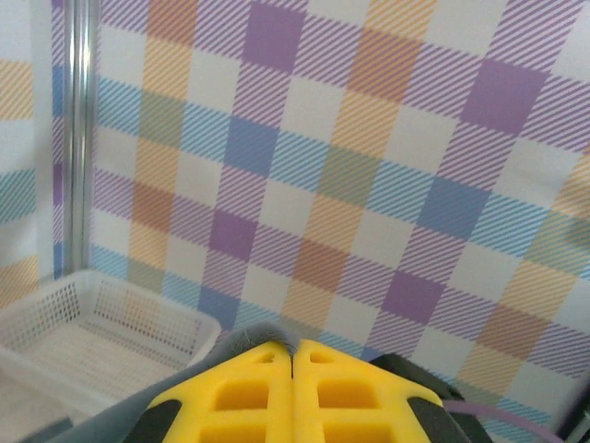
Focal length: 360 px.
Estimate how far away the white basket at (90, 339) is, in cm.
67.2
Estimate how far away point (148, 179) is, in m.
0.70
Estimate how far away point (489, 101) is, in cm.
51.5
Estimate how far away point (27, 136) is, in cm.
60.0
